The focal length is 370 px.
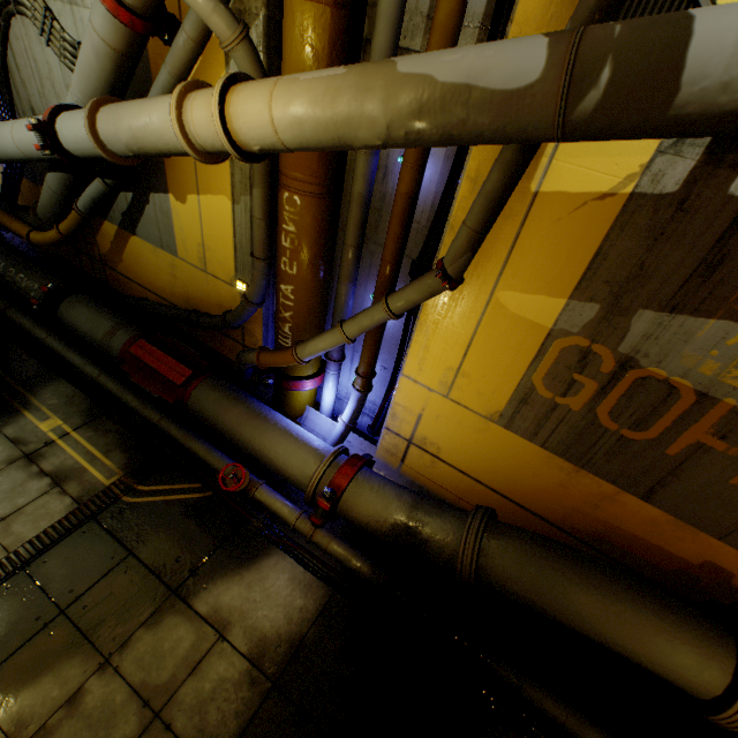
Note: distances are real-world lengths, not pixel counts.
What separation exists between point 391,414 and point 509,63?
4.11 metres

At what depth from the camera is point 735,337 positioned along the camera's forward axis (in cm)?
293

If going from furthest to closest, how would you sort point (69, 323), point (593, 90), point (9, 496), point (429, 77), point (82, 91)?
point (69, 323) > point (9, 496) > point (82, 91) > point (429, 77) > point (593, 90)

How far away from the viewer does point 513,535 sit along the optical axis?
402 centimetres

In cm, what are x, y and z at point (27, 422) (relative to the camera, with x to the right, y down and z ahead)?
(-512, 80, 552)

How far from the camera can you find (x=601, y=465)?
4.04m

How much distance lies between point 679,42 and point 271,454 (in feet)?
17.1

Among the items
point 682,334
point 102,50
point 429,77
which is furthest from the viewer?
point 102,50

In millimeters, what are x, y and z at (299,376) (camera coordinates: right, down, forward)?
(-1088, 117, 5754)

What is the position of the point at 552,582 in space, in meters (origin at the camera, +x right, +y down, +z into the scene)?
(1.81, 2.11, 3.64)

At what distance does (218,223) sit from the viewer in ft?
17.4

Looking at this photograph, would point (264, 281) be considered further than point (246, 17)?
Yes

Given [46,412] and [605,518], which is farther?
[46,412]

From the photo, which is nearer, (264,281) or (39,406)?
(264,281)

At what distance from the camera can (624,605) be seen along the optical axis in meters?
3.41

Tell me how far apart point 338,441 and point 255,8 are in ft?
17.2

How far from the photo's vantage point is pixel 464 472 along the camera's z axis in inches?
202

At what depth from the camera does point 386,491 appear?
15.5 feet

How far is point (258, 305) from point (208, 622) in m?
3.95

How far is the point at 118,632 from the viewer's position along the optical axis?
12.7ft

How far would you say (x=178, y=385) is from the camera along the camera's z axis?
573cm

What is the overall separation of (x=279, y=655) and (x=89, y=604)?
2134mm

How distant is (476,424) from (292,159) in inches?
146
